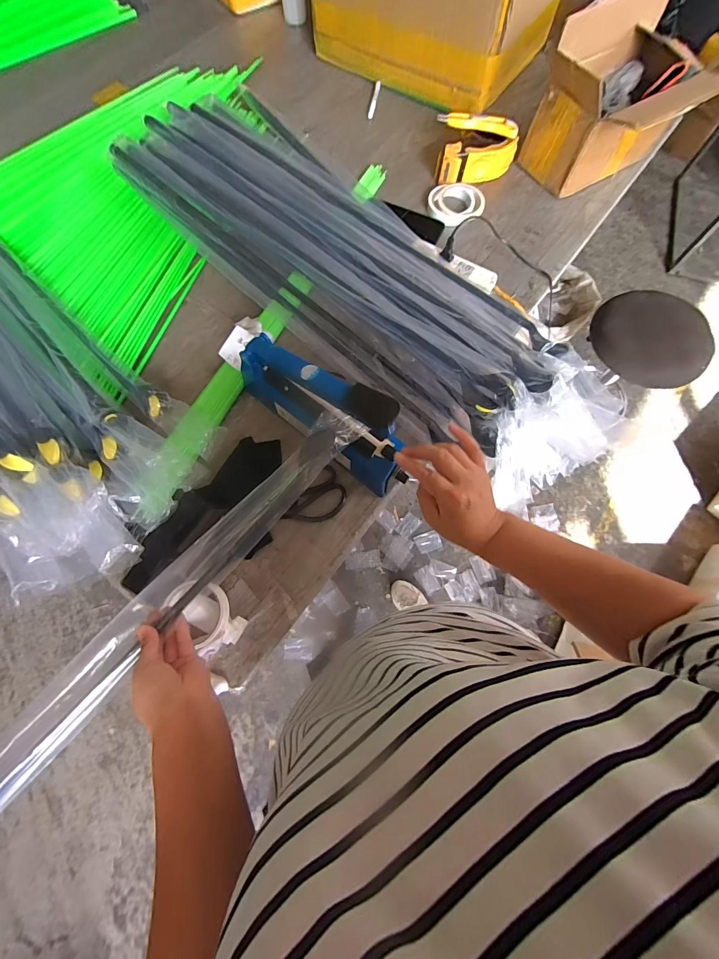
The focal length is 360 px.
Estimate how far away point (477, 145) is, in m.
0.701
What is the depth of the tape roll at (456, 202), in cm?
72.6
